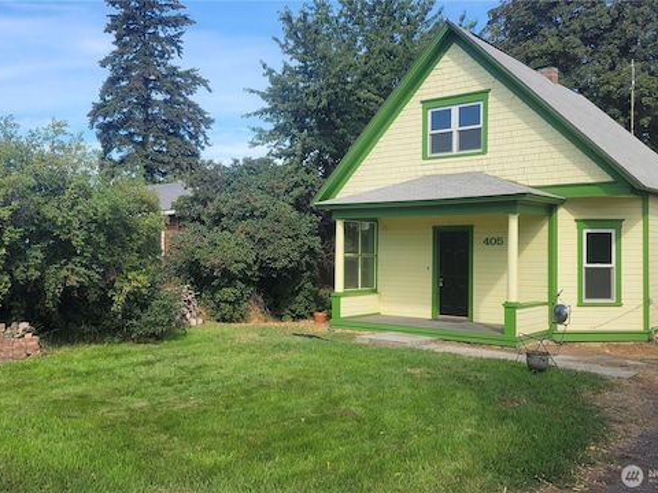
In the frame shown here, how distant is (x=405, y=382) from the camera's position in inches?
333

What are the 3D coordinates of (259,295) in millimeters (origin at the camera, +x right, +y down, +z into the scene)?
(-1951, 1368, 17489)

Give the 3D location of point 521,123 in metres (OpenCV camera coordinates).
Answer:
(4.19, -2.68, 13.96)

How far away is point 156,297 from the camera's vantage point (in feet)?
40.5

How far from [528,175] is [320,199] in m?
5.34

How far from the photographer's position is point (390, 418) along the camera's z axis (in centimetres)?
666

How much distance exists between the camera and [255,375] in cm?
880

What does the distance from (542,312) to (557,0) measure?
21029mm

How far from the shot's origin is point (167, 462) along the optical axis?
5247 millimetres

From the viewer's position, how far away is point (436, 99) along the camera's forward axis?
15.2 metres

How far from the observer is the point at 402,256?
16.0 m

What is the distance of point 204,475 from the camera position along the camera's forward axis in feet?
16.3

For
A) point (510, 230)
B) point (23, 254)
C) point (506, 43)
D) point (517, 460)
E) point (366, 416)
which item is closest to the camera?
point (517, 460)

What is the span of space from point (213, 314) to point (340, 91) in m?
8.23

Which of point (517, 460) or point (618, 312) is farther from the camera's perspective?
point (618, 312)

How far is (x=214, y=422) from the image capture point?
6.47 m

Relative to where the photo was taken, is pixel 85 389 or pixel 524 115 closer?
pixel 85 389

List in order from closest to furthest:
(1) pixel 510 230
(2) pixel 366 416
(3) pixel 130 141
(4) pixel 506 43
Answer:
(2) pixel 366 416, (1) pixel 510 230, (4) pixel 506 43, (3) pixel 130 141

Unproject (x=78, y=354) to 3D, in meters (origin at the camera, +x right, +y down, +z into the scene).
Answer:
(-4.32, 1.86, 10.54)

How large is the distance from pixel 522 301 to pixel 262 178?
804 cm

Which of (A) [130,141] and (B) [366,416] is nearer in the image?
(B) [366,416]

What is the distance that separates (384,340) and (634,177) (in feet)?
19.0

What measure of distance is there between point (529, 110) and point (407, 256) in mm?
4475
